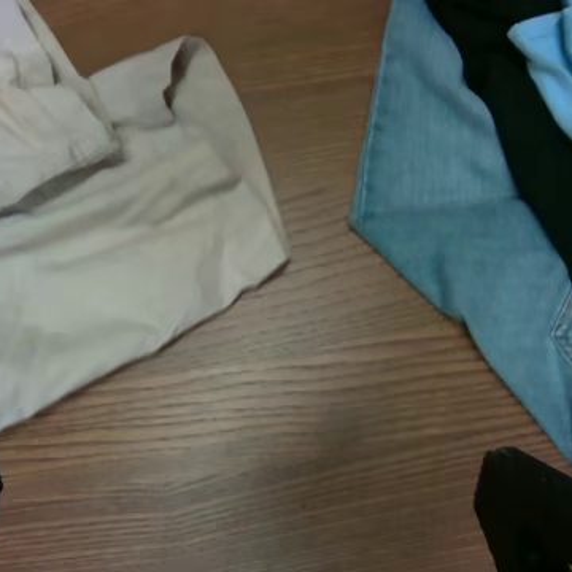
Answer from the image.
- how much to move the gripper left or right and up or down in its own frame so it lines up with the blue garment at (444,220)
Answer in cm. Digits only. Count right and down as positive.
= (15, 4)
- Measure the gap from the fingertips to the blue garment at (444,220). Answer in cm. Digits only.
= 32
